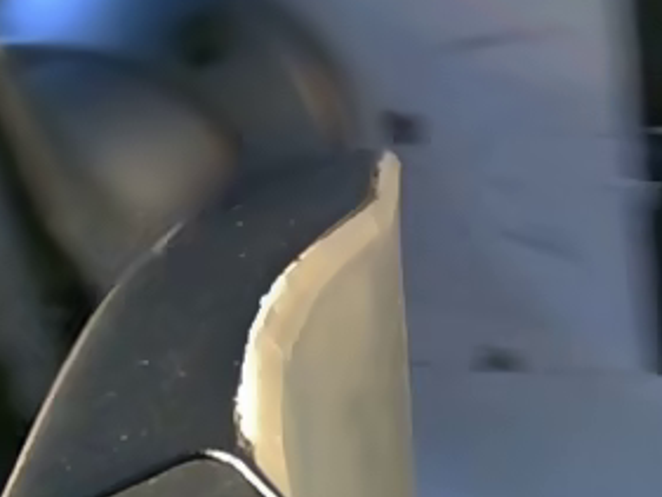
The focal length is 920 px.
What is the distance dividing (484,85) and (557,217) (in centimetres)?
3.7

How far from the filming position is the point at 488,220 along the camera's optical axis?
0.743 feet

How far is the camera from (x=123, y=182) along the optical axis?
18.7cm

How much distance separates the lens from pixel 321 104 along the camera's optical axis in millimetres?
221

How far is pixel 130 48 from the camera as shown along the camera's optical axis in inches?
8.48

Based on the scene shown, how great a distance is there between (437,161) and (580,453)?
9.8 cm

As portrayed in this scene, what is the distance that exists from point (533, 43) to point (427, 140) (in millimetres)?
36

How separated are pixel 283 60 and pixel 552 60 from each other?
0.205 ft

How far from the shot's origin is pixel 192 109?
0.695 feet

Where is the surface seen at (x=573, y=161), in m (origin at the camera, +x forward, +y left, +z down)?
(0.210, -0.056, -0.020)

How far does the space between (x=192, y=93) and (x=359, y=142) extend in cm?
4.2

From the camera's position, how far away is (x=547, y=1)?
192mm

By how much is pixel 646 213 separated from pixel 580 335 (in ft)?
0.134

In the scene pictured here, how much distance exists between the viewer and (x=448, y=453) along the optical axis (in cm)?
27.6

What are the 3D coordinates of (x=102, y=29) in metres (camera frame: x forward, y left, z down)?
(0.217, 0.053, -0.051)

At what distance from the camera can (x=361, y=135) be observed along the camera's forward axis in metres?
0.226

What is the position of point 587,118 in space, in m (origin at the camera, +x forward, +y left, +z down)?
(0.203, -0.058, -0.029)

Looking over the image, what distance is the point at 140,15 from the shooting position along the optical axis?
216 mm
